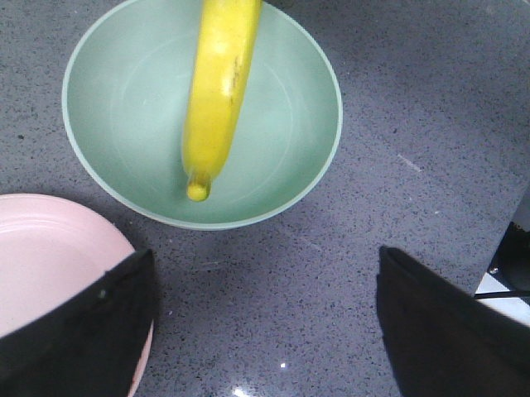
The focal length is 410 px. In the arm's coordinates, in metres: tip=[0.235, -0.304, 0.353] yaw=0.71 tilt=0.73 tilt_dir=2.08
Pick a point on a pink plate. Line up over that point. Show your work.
Pink plate: pixel (60, 246)
Where the gripper would land: (202, 320)
Error right in the image ≈ -0.112 m
Error up in the image ≈ 0.052 m
Image right, in the arm's axes = (cos(yaw), sin(yaw)) = (cos(0.71), sin(0.71)) = (0.758, 0.652)
Image up, in the arm's axes = (-sin(yaw), cos(yaw)) = (-0.652, 0.758)
Move = error right × image right + error up × image up = -0.112 × (0.758, 0.652) + 0.052 × (-0.652, 0.758) = (-0.119, -0.034) m
New position = tip + move = (0.235, -0.304) + (-0.119, -0.034) = (0.116, -0.338) m
Distance to move = √((-0.119)² + (-0.034)²) = 0.124 m
Lined up to begin with (within 0.02 m)? 0.124 ≥ 0.02, so no
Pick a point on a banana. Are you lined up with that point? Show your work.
Banana: pixel (228, 21)
Where the gripper would land: (202, 320)
Error right in the image ≈ -0.003 m
Error up in the image ≈ 0.214 m
Image right, in the arm's axes = (cos(yaw), sin(yaw)) = (cos(0.71), sin(0.71)) = (0.758, 0.652)
Image up, in the arm's axes = (-sin(yaw), cos(yaw)) = (-0.652, 0.758)
Move = error right × image right + error up × image up = -0.003 × (0.758, 0.652) + 0.214 × (-0.652, 0.758) = (-0.142, 0.160) m
New position = tip + move = (0.235, -0.304) + (-0.142, 0.160) = (0.093, -0.144) m
Distance to move = √((-0.142)² + 0.160²) = 0.214 m
Lined up (within 0.02 m)? 0.214 ≥ 0.02, so no
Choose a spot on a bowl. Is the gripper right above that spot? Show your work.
Bowl: pixel (129, 69)
Where the gripper would land: (202, 320)
Error right in the image ≈ -0.078 m
Error up in the image ≈ 0.191 m
Image right, in the arm's axes = (cos(yaw), sin(yaw)) = (cos(0.71), sin(0.71)) = (0.758, 0.652)
Image up, in the arm's axes = (-sin(yaw), cos(yaw)) = (-0.652, 0.758)
Move = error right × image right + error up × image up = -0.078 × (0.758, 0.652) + 0.191 × (-0.652, 0.758) = (-0.184, 0.094) m
New position = tip + move = (0.235, -0.304) + (-0.184, 0.094) = (0.051, -0.210) m
Distance to move = √((-0.184)² + 0.094²) = 0.207 m
Lined up (within 0.02 m)? 0.207 ≥ 0.02, so no
